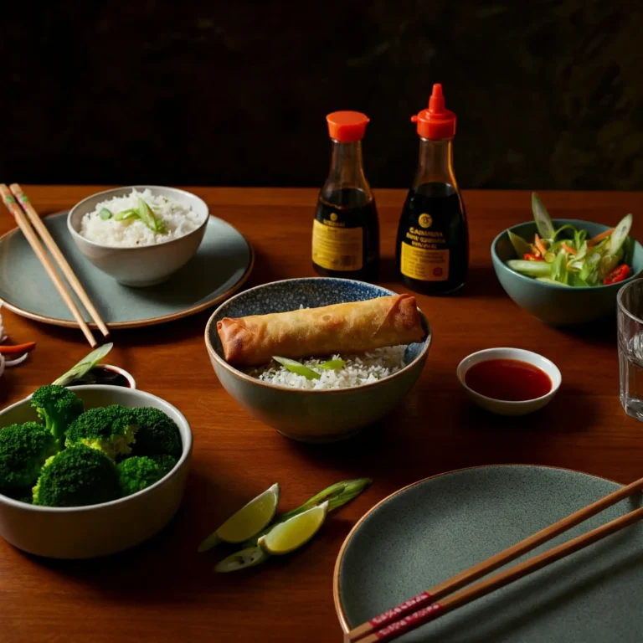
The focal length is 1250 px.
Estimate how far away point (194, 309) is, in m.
1.007
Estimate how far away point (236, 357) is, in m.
0.853
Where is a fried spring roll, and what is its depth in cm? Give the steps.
Pixel: (321, 330)
Edge pixels: (222, 343), (419, 318)
Span in the image = sqrt((419 - 222)^2 + (343 - 318)^2) = 199 px
True span ≈ 13.8 cm
Depth = focal length * true span / span in the image = 1250 * 13.8 / 199 = 86.7 cm
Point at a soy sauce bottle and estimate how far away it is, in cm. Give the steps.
Pixel: (434, 210)
Edge pixels: (432, 294), (437, 84)
Span in the image = sqrt((437 - 432)^2 + (294 - 84)^2) = 210 px
True span ≈ 16.9 cm
Depth = focal length * true span / span in the image = 1250 * 16.9 / 210 = 100.6 cm
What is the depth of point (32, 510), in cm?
72.7
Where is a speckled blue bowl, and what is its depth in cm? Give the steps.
Pixel: (311, 403)
Edge pixels: (210, 317), (396, 404)
Span in the image = sqrt((396 - 210)^2 + (404 - 317)^2) = 205 px
True span ≈ 13.5 cm
Depth = focal length * true span / span in the image = 1250 * 13.5 / 205 = 82.3 cm
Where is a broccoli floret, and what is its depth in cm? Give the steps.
Pixel: (77, 479)
Edge pixels: (33, 487), (116, 472)
Span in the image = sqrt((116 - 33)^2 + (487 - 472)^2) = 84 px
True span ≈ 5.0 cm
Depth = focal length * true span / span in the image = 1250 * 5.0 / 84 = 74.4 cm
